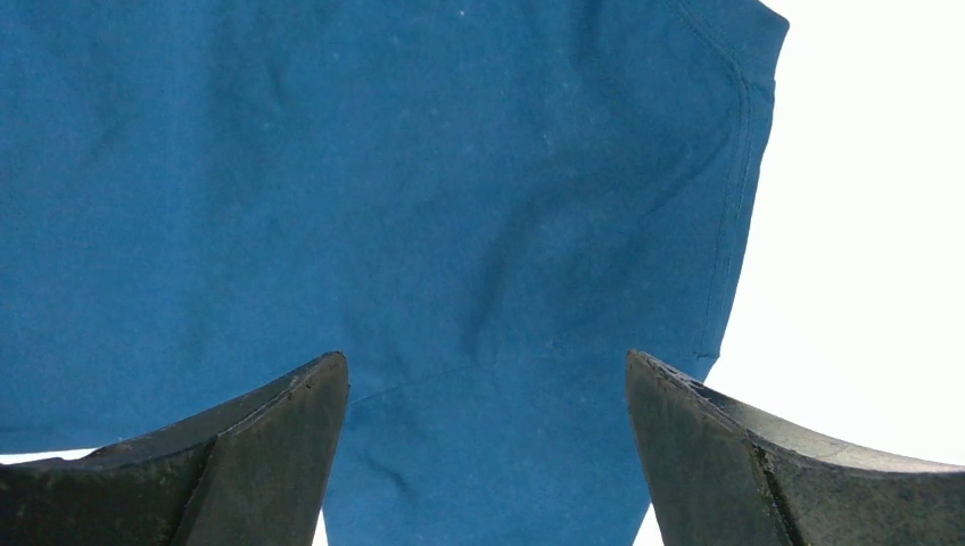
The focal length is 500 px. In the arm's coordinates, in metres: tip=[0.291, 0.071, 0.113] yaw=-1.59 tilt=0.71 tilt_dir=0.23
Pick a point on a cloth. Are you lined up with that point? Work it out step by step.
Cloth: at (427, 184)
Spot straight below the gripper: (528, 308)
Offset right in the picture ≈ -0.049 m
Offset up in the picture ≈ 0.059 m
Picture right, in the arm's axes = (cos(yaw), sin(yaw)) = (cos(-1.59), sin(-1.59)) = (-0.019, -1.000)
Picture up, in the arm's axes = (-sin(yaw), cos(yaw)) = (1.000, -0.019)
Move = offset right × picture right + offset up × picture up = -0.049 × (-0.019, -1.000) + 0.059 × (1.000, -0.019) = (0.060, 0.048) m
Target = tip + move = (0.291, 0.071) + (0.060, 0.048) = (0.351, 0.119) m
Distance to move = √(0.060² + 0.048²) = 0.077 m
Lined up (within 0.02 m)? 0.077 ≥ 0.02, so no
